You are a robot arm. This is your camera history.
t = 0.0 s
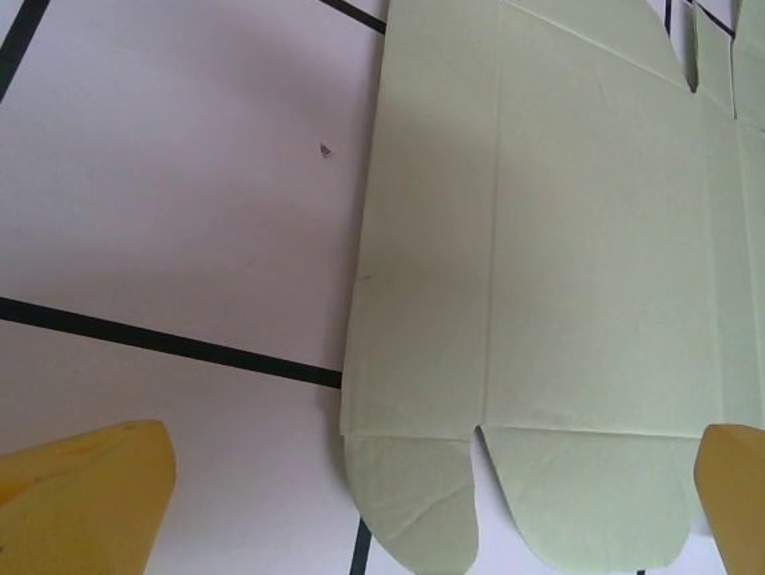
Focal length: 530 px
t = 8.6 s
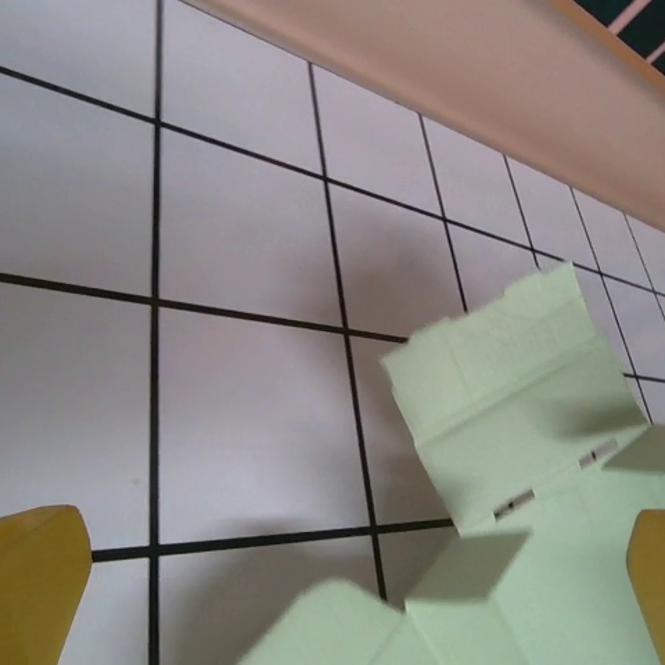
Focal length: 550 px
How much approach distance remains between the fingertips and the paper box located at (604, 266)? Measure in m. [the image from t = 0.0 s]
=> Close to 0.096m.
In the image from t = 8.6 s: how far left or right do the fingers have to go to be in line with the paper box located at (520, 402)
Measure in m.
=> 0.069m to the right.
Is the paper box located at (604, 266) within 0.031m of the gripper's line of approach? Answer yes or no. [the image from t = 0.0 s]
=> No
